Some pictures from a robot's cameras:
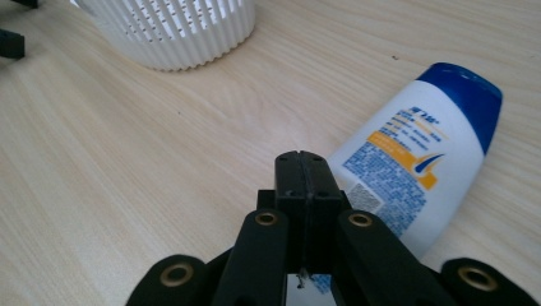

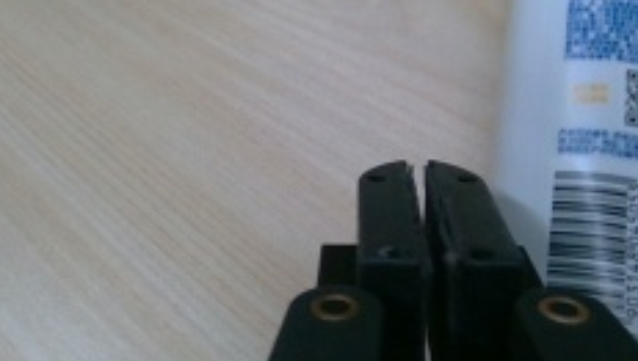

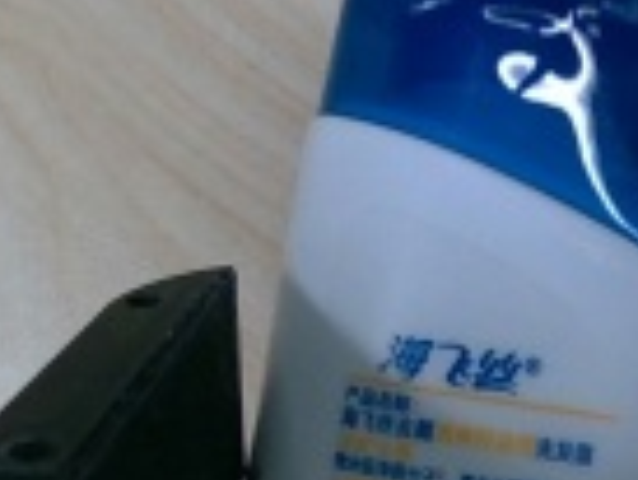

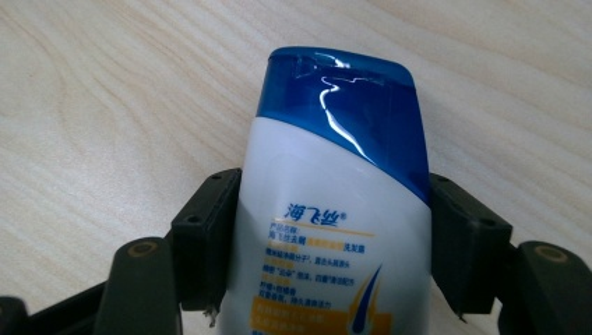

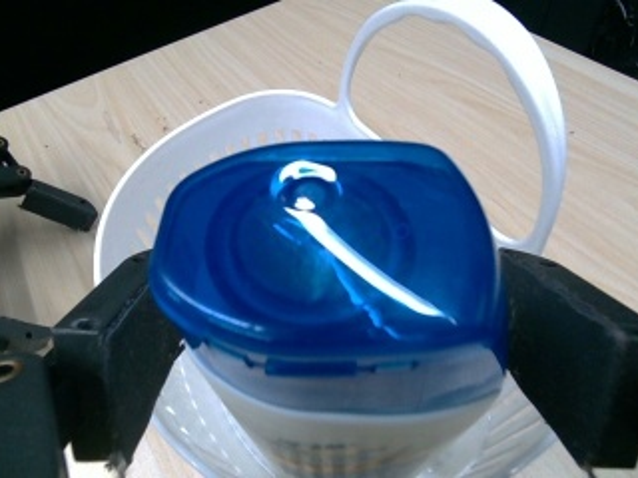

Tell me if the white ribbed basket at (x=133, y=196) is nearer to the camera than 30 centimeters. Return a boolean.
True
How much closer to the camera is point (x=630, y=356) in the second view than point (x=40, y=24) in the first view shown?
22.7 centimeters.
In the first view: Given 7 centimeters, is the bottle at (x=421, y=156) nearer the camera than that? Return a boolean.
False
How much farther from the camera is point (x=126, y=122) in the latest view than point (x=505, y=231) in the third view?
24.5 centimeters.
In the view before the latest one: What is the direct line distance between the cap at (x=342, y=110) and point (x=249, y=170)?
About 2.5 centimeters.
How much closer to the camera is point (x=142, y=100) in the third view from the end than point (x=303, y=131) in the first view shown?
4.0 centimeters.
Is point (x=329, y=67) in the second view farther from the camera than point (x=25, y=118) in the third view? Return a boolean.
True
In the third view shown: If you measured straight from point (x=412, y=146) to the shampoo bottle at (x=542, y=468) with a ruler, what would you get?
About 3.2 centimeters.
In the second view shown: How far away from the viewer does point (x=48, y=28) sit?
About 19.5 centimeters.
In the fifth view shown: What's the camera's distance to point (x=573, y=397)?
About 7.5 centimeters.
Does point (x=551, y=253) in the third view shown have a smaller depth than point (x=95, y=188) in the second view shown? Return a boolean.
True
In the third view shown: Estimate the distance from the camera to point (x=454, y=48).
About 9.6 centimeters.
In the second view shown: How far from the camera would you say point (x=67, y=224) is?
About 16.3 centimeters.
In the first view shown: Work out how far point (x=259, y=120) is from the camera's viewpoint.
About 18.9 centimeters.
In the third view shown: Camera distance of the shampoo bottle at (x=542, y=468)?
About 8.9 centimeters.
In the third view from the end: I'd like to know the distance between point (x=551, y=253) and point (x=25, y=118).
About 8.2 centimeters.
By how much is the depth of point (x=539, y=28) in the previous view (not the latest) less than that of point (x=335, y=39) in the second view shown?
5.9 centimeters.
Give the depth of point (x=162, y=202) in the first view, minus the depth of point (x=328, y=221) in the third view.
6.9 centimeters.
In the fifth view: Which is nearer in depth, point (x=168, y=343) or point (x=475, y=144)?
Point (x=168, y=343).
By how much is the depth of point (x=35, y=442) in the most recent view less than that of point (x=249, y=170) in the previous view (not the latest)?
2.2 centimeters.
